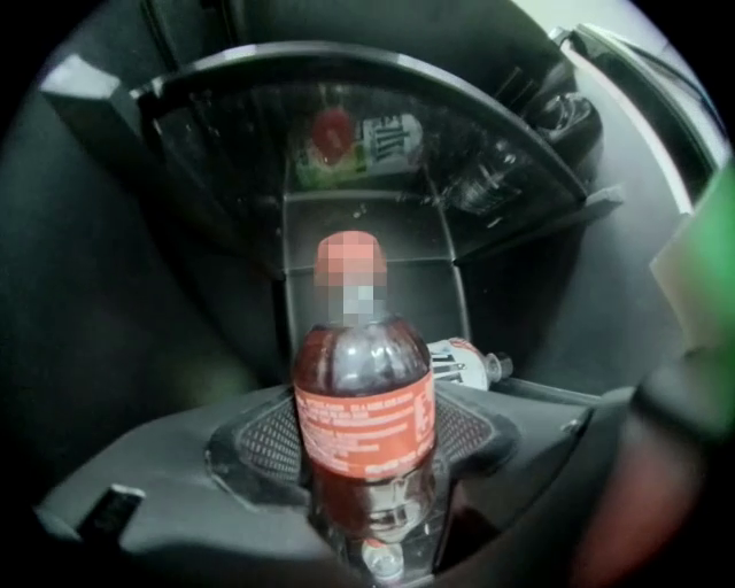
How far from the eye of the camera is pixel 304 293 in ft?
0.870

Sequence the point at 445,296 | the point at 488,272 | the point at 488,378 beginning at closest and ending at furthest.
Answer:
1. the point at 488,378
2. the point at 488,272
3. the point at 445,296

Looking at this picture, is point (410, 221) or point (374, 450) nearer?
point (374, 450)

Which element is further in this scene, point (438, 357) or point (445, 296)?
point (445, 296)

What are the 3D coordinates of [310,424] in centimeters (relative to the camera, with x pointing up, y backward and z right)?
(-6.4, -7.1, -2.8)

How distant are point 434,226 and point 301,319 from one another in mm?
292

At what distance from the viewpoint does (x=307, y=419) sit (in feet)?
0.240

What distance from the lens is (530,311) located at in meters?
0.181

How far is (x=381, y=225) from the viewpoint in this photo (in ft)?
0.965

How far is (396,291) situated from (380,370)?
0.742ft

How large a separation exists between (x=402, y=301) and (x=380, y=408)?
232 mm

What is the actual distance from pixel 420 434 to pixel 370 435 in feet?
0.088

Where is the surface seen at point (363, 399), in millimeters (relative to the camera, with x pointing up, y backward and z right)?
(-42, -64, -2)

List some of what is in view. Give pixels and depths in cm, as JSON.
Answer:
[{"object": "bottle", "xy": [364, 419], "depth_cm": 6.3}]

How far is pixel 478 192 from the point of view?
20.4cm

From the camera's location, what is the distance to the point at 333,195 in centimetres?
28.2

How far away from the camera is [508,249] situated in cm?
20.0

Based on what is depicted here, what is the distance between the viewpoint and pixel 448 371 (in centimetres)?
17.0
